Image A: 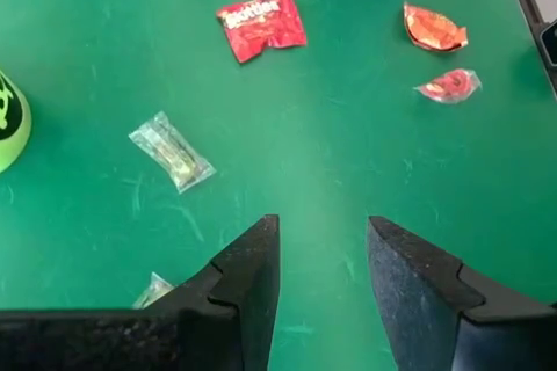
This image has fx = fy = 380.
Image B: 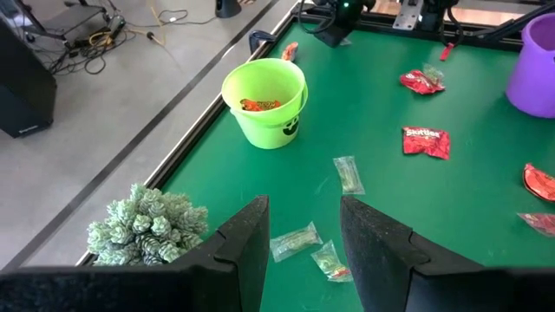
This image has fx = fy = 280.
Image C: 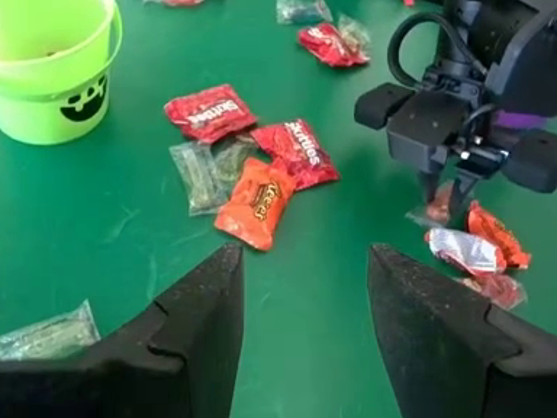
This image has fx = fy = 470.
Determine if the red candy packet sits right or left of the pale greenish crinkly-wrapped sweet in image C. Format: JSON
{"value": "right"}
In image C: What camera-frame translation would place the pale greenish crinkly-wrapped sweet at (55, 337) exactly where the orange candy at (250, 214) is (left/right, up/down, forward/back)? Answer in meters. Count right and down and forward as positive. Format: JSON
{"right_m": 0.141, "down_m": -0.086, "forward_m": 0.071}
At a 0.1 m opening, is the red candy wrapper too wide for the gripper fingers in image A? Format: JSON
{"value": false}
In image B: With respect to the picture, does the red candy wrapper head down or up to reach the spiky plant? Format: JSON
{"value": "down"}
